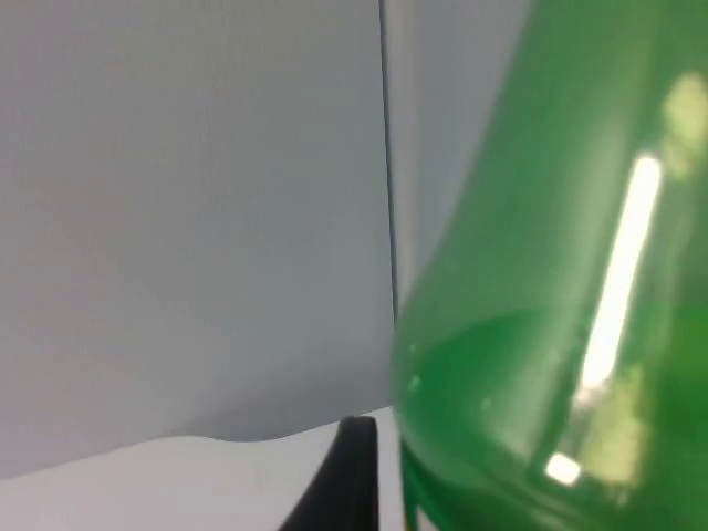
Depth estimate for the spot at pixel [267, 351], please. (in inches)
13.6 in

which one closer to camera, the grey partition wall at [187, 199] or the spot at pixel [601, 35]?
The grey partition wall at [187, 199]

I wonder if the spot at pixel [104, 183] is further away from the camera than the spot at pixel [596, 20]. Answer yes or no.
No

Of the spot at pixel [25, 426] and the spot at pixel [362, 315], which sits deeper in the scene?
The spot at pixel [362, 315]

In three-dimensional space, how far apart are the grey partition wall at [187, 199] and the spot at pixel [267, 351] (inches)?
3.5 in

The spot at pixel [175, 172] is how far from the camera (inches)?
11.6 in

